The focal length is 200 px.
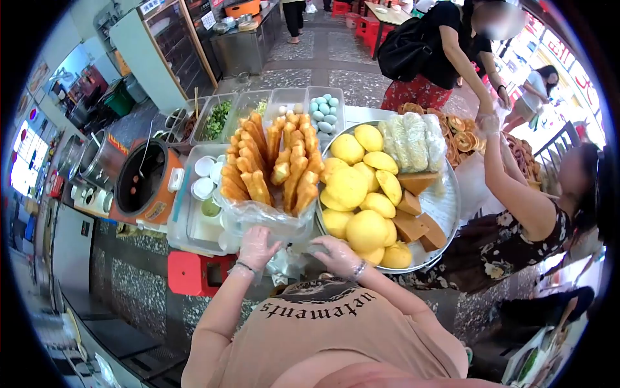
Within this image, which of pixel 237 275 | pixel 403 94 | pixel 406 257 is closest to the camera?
pixel 237 275

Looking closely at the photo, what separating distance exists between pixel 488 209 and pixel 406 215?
56.7 centimetres

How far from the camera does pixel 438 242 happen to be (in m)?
0.477

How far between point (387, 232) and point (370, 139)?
0.316 meters

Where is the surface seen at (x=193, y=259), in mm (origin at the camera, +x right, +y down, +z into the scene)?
(-689, 367, 998)

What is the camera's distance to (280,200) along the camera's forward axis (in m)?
0.762

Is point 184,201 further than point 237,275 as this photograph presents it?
Yes

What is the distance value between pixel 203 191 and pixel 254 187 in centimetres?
33.7

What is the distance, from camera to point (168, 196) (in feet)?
2.163

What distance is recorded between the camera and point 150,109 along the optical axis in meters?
2.156

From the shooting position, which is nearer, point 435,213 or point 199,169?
point 435,213

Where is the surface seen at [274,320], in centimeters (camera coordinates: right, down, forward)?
(-5.3, 18.7, 25.7)

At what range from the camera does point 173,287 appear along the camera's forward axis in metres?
0.923

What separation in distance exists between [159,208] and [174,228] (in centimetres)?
10.1

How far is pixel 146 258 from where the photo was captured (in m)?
1.442

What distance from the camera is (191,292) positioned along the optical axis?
0.948 metres

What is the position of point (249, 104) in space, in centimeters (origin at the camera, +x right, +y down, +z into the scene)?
(-31.0, -47.7, 90.7)

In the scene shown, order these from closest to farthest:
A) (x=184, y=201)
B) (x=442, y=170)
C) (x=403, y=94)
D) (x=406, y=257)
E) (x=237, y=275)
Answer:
(x=237, y=275), (x=406, y=257), (x=442, y=170), (x=184, y=201), (x=403, y=94)

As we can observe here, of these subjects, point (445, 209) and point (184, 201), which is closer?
point (445, 209)

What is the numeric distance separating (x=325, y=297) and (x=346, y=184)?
0.287 meters

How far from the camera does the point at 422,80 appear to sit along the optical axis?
2.720ft

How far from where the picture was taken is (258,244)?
0.478 meters

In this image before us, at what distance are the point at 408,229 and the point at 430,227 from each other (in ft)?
0.259
